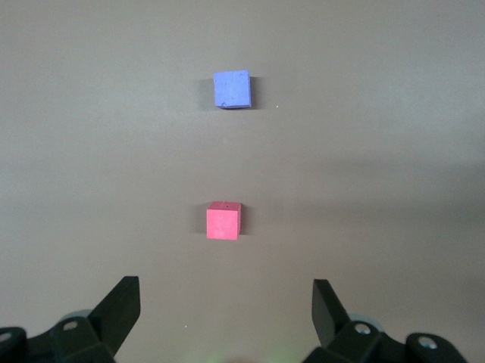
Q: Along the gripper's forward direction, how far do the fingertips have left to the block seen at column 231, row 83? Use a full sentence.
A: Measured along the approach axis, the fingertips are short of the block seen at column 231, row 83 by 14.4in.
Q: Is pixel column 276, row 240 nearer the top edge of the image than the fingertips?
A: Yes.
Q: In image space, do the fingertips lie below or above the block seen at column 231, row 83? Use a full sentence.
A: The fingertips appear below the block seen at column 231, row 83 in the image.
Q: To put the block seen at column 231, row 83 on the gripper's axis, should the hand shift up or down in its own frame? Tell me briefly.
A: It's up.
